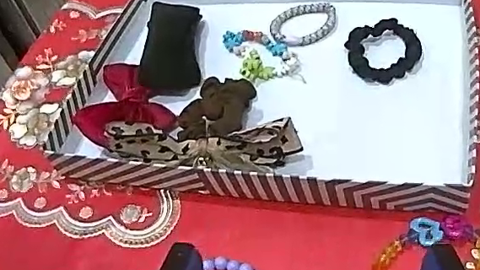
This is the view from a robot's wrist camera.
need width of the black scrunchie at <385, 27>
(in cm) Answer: It's about 6.3 cm across.
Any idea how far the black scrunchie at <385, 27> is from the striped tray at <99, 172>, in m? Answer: approx 0.267 m
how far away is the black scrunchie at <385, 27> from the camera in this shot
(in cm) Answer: It's about 44.4 cm away.
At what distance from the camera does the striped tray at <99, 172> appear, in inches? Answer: That's 15.1 in.
